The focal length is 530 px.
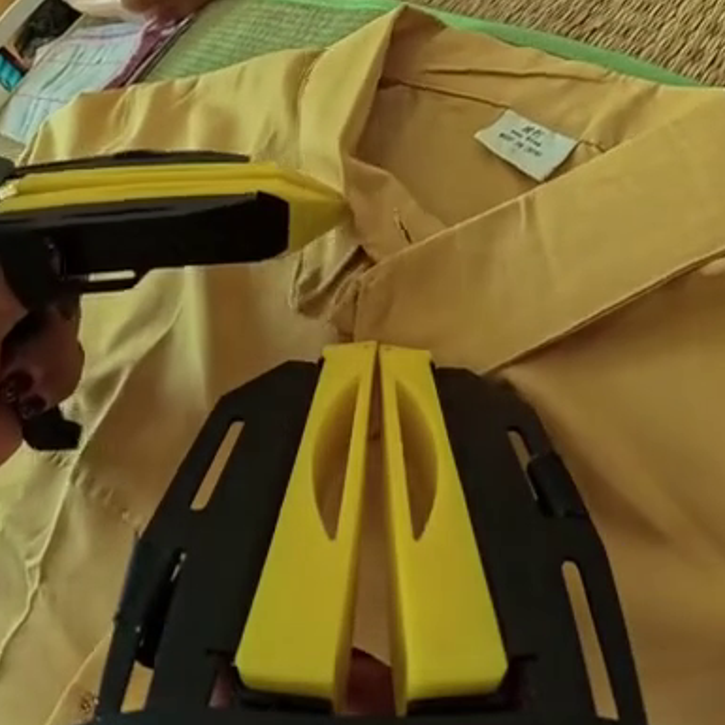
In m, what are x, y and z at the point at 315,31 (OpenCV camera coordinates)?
(-0.043, -0.292, 0.411)

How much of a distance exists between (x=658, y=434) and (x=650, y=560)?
48 millimetres

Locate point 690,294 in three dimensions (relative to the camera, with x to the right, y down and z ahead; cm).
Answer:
(12.7, -2.6, 18.0)

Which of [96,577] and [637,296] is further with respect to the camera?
[96,577]

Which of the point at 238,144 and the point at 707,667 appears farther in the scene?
the point at 238,144

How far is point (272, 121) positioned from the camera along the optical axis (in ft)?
1.157

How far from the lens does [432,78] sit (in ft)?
1.026

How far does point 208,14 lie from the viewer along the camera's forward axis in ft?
1.758

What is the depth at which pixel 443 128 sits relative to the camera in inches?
11.62

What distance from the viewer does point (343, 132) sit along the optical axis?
0.888 feet

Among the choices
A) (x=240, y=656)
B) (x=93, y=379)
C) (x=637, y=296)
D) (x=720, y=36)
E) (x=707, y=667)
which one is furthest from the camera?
(x=93, y=379)

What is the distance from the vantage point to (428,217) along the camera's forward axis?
263 millimetres

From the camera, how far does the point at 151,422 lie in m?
0.306

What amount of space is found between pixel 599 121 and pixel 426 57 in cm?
13.3

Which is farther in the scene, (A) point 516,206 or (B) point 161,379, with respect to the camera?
(B) point 161,379

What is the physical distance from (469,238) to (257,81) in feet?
0.880

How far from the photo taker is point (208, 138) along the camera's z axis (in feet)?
1.302

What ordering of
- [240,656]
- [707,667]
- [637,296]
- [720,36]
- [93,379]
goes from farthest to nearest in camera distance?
1. [93,379]
2. [720,36]
3. [637,296]
4. [707,667]
5. [240,656]

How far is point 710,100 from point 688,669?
0.741 ft

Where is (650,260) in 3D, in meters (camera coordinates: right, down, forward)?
(0.108, -0.038, 0.178)

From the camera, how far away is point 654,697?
0.142 meters

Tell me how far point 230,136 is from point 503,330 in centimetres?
28.5

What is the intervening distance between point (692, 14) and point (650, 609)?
1.129 feet
